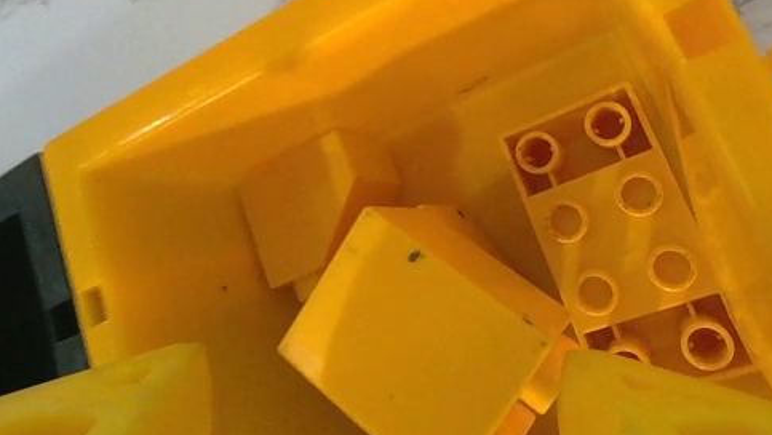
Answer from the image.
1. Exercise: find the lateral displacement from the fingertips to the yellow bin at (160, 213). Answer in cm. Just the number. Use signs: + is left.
4.8
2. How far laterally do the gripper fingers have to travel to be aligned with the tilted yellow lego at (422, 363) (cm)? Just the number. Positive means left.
-0.7
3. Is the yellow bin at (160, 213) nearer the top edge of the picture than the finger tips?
yes
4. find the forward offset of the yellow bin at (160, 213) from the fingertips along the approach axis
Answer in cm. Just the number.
4.4
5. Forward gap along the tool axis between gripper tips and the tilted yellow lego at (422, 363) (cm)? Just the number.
1.8
